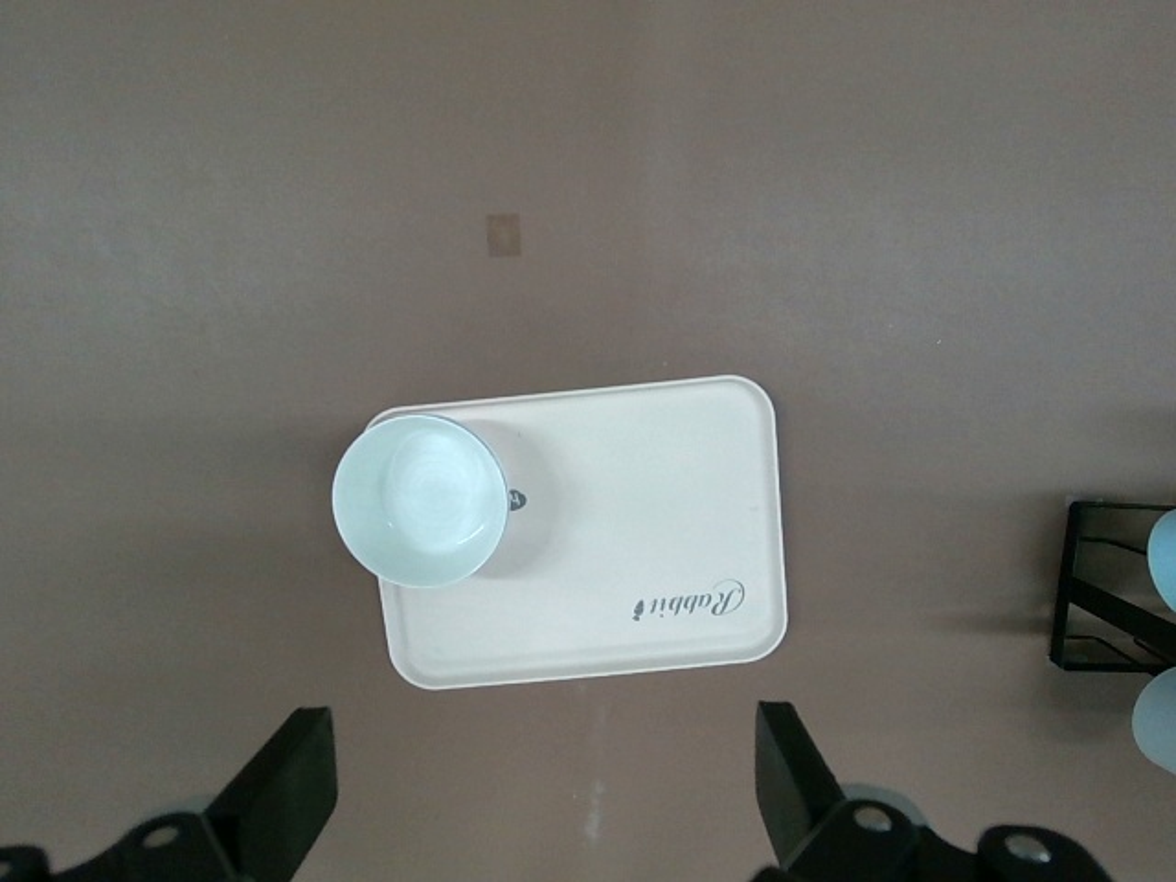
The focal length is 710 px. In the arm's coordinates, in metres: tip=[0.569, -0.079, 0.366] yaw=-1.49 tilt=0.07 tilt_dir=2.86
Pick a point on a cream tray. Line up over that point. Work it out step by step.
Cream tray: at (642, 533)
Spot straight below the gripper: (593, 454)
Error right in the image ~ 0.036 m
Error up in the image ~ -0.062 m
Image right, in the arm's axes = (cos(yaw), sin(yaw)) = (cos(-1.49), sin(-1.49)) = (0.081, -0.997)
Image up, in the arm's axes = (-sin(yaw), cos(yaw)) = (0.997, 0.081)
Move = error right * image right + error up * image up = 0.036 * (0.081, -0.997) + (-0.062) * (0.997, 0.081) = (-0.059, -0.041) m
Target = tip + move = (0.569, -0.079) + (-0.059, -0.041) = (0.510, -0.120) m
Distance to move = sqrt((-0.059)**2 + (-0.041)**2) = 0.072 m
Lined up before the move (within 0.02 m)? 0.072 >= 0.02, so no
